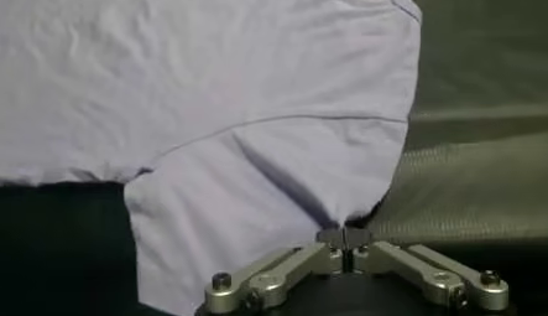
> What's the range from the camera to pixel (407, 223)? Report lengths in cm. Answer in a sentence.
It's about 27.1 centimeters away.
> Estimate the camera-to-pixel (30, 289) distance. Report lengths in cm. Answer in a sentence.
It's about 32.5 centimeters away.
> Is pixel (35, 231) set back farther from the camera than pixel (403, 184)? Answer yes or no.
yes
